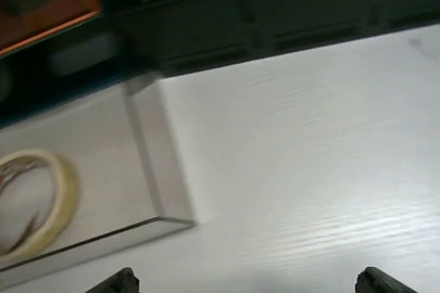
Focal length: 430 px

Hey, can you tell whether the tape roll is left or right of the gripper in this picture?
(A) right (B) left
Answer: B
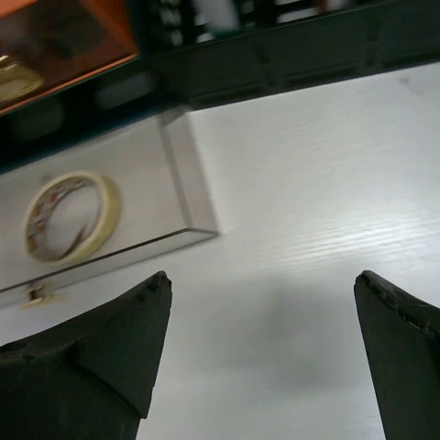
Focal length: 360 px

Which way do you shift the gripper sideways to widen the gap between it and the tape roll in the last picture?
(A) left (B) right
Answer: B
